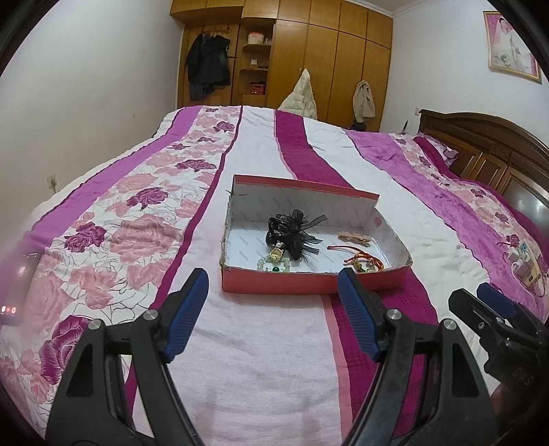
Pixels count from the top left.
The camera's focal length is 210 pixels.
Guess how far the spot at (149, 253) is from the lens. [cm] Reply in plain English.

The spot at (149, 253) sits 27.4 centimetres from the camera.

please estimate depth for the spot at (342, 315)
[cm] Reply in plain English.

Judging by eye, the spot at (342, 315) is 23.0 centimetres from the camera.

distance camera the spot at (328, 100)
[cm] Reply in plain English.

In this image, the depth of the spot at (328, 100) is roughly 229.2 centimetres.

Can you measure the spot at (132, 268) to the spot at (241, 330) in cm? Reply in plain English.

In the real scene, the spot at (132, 268) and the spot at (241, 330) are separated by 17.3 centimetres, point to point.

